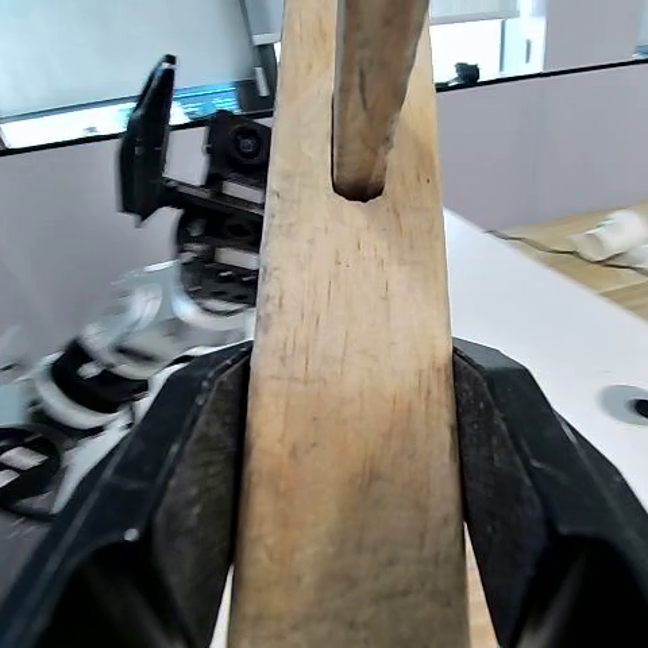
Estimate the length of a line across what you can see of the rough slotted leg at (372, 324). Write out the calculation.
Physical size ≈ 4.0 cm
Opposite edges: (257, 324), (450, 324)
Size in the image = 450 − 257 = 193 px
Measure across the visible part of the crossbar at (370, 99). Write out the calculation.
Physical size ≈ 1.3 cm
Opposite edges: (332, 97), (404, 101)
Size in the image = √((404 − 332)² + (101 − 97)²) = 72 px
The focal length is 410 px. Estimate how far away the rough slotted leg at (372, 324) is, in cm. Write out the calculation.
Depth = focal length × physical size / size in the image = 410 × 4.0 / 193 = 8.5 cm
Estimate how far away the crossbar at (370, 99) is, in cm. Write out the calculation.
Depth = focal length × physical size / size in the image = 410 × 1.3 / 72 = 7.4 cm
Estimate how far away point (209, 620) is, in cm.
6.4
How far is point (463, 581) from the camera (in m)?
0.072
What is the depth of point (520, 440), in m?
0.058
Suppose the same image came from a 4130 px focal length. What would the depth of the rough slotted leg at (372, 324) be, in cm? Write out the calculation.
Depth = focal length × physical size / size in the image = 4130 × 4.0 / 193 = 85.6 cm
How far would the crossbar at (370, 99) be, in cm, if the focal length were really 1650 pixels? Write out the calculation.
Depth = focal length × physical size / size in the image = 1650 × 1.3 / 72 = 29.8 cm
